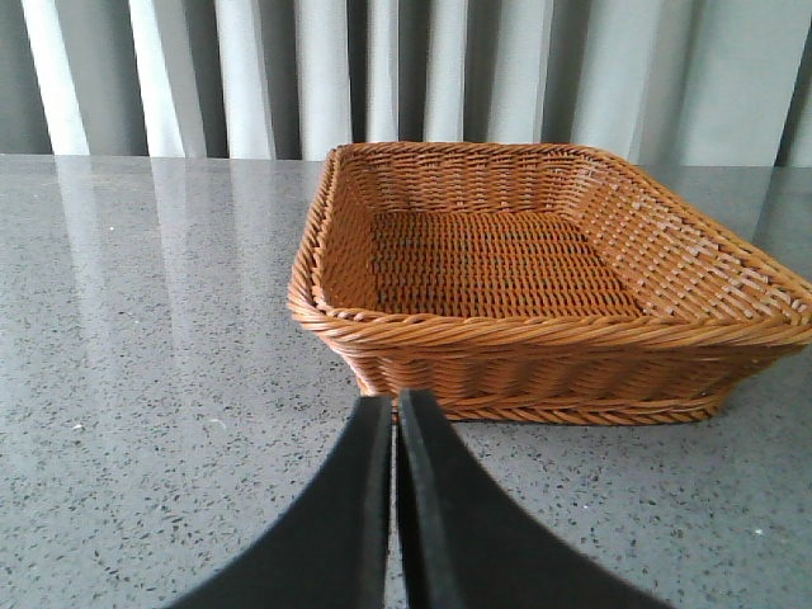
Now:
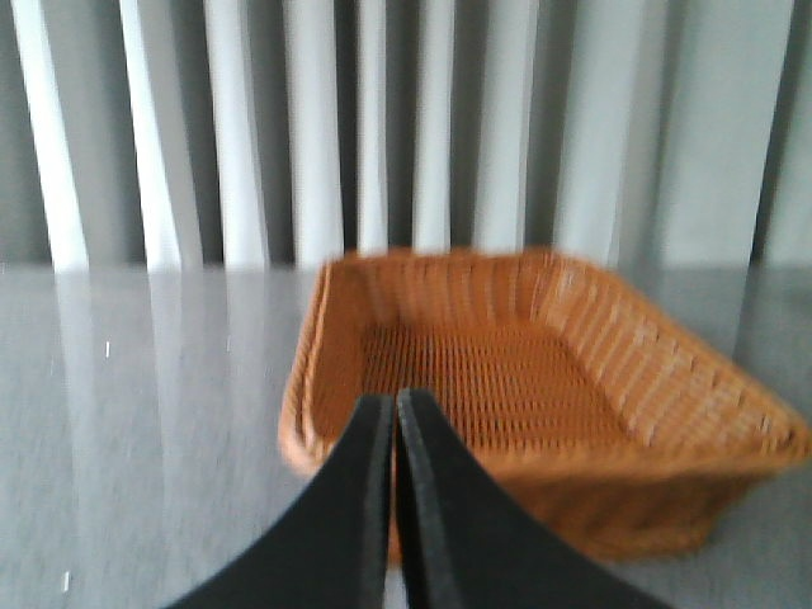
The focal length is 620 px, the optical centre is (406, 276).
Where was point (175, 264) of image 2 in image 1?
[178, 151]
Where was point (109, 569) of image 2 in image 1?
[120, 420]
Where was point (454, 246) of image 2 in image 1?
[468, 142]
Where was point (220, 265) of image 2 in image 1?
[225, 154]
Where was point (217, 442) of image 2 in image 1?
[226, 312]
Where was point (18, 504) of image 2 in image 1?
[25, 361]
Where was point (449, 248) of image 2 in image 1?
[463, 142]
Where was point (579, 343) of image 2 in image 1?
[598, 230]
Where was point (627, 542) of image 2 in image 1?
[640, 410]
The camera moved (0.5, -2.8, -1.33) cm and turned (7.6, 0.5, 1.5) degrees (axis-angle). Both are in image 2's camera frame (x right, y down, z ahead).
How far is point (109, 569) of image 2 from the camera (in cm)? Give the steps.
In image 1: (120, 420)
Lens distortion: small
Without the rotation = (120, 420) rotated by (-7.6, -0.5, -1.5) degrees = (106, 519)
Shift in y = 519 - 569 = -50 px
Pixels from centre = 519 - 276 = 243 px
Depth = (focal length * move down - pixels from centre * move ahead) / shift = (620 * (-2.8) - 243 * (-1.33)) / (-50) = (-1736 - (-323.19)) / (-50) = -1412.81 / (-50) = 28.3 cm
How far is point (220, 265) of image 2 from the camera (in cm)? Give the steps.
In image 1: (225, 154)
Lens distortion: small
Without the rotation = (225, 154) rotated by (-7.6, -0.5, -1.5) degrees = (220, 242)
Shift in y = 242 - 265 = -23 px
Pixels from centre = 242 - 276 = -34 px
Depth = (focal length * move down - pixels from centre * move ahead) / shift = (620 * (-2.8) - (-34) * (-1.33)) / (-23) = (-1736 - 45.22) / (-23) = -1781.22 / (-23) = 77.4 cm
